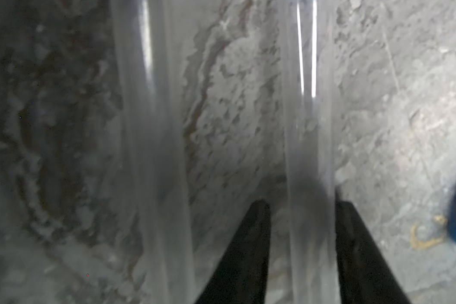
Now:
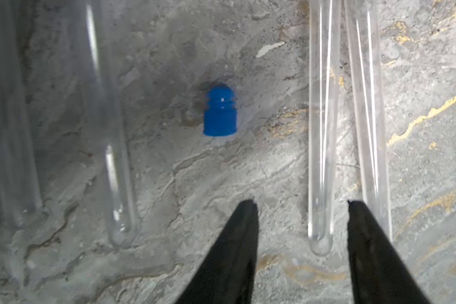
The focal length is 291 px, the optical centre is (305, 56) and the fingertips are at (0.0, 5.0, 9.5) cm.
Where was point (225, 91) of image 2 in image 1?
out of view
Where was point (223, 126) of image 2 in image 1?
out of view
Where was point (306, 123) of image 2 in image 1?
out of view
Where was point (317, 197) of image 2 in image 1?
out of view
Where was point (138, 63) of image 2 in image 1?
[355, 156]
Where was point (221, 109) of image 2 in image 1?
out of view
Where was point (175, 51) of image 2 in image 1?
[415, 140]
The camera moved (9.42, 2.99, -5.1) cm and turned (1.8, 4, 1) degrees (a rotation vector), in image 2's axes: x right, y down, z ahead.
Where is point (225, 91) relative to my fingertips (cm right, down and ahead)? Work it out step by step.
In image 1: out of view, so can't triangulate
Estimated depth ≈ 14.2 cm
Right of the camera = (x - centre x) · depth / focal length = (225 - 305) · 14.2 / 291 = -3.9 cm
Down from the camera = (y - centre y) · depth / focal length = (91 - 56) · 14.2 / 291 = 1.7 cm
From the fingertips = (right, down, depth) - fingertips = (-3.9, 1.7, 14.2) - (0.0, 5.0, 9.5) = (-3.9, -3.3, 4.7) cm
Would closing now pinch that exact spot? no
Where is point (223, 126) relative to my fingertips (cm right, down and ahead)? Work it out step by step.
In image 1: out of view, so can't triangulate
Estimated depth ≈ 13.8 cm
Right of the camera ≈ -3.9 cm
Down from the camera ≈ 3.1 cm
From the fingertips = (right, down, depth) - fingertips = (-3.9, 3.1, 13.8) - (0.0, 5.0, 9.5) = (-3.9, -1.9, 4.3) cm
Would closing now pinch that exact spot? no
